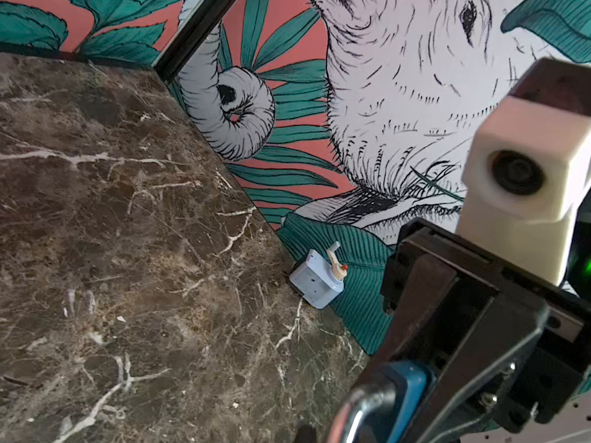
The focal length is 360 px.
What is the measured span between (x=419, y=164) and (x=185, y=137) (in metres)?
0.424

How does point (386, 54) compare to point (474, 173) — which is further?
point (386, 54)

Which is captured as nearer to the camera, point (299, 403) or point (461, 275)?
point (461, 275)

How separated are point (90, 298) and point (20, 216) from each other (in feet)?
0.315

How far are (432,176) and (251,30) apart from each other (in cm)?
42.7

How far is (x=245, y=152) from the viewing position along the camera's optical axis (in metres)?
0.773

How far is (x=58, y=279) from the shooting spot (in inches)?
14.33

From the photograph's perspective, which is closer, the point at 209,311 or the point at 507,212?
the point at 507,212

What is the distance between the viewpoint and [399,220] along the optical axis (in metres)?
0.695

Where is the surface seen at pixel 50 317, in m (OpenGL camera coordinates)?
(-0.215, -0.081, -0.339)

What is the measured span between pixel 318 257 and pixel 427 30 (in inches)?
16.09

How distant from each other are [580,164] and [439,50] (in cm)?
57.9

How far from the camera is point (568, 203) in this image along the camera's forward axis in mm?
112

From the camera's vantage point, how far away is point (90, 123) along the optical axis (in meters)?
0.511

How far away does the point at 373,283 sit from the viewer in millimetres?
747

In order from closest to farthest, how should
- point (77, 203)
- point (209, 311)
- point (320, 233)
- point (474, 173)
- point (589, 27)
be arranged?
point (474, 173) < point (77, 203) < point (209, 311) < point (589, 27) < point (320, 233)

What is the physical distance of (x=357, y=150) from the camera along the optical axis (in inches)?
27.18

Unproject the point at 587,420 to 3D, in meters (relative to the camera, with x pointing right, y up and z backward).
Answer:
(0.326, -0.208, -0.359)

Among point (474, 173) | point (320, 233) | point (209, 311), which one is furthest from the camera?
point (320, 233)

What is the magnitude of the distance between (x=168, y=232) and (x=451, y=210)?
49.2cm

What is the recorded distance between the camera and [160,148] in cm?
59.2

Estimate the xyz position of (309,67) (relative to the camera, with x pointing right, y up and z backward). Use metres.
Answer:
(0.029, 0.269, -0.685)

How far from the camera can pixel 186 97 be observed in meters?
0.788
